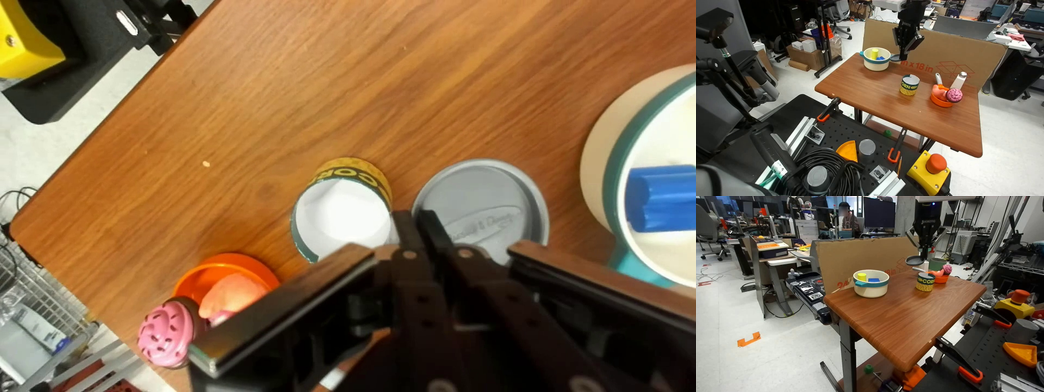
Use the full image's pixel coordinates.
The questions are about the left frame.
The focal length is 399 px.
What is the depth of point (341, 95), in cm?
27.6
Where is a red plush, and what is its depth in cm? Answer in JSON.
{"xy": [230, 294], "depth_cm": 28.4}
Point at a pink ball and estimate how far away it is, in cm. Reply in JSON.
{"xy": [164, 333], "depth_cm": 27.3}
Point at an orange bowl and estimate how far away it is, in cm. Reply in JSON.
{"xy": [227, 260], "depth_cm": 30.4}
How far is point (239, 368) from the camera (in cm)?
8.2
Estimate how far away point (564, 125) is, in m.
0.266
